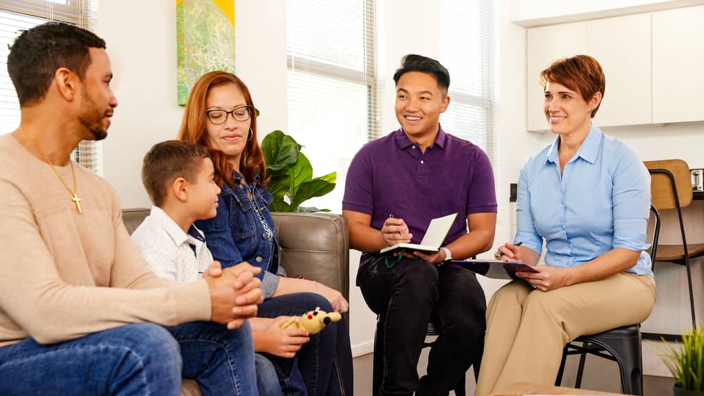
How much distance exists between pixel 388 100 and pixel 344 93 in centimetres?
37

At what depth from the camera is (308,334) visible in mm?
1767

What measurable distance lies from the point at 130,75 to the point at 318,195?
0.89 m

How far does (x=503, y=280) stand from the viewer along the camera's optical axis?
5492mm

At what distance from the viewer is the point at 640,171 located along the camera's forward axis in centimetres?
221

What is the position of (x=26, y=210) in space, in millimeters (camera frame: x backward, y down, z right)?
(-1227, 23, -593)

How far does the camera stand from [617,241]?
2.15 m

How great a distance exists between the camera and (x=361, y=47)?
4.07 m

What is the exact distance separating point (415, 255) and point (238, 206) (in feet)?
2.04

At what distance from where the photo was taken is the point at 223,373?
1.45m

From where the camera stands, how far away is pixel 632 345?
2043mm

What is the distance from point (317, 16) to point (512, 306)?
2.23 metres

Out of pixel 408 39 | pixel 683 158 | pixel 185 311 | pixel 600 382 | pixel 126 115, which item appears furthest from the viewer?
pixel 683 158

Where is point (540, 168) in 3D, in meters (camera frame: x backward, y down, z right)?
(-2.38, -0.10, 0.67)

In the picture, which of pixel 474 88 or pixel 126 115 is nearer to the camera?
pixel 126 115

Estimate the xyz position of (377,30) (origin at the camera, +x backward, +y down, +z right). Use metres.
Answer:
(-4.12, -1.02, 0.15)

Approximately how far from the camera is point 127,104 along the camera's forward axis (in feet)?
8.40

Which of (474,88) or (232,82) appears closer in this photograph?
(232,82)

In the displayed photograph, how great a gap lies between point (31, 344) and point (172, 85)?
1679 millimetres

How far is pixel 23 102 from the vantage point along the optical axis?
132 cm

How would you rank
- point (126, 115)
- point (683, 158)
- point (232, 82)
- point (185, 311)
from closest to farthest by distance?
point (185, 311) < point (232, 82) < point (126, 115) < point (683, 158)

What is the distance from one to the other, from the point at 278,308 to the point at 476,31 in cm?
394

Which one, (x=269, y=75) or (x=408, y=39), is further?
(x=408, y=39)
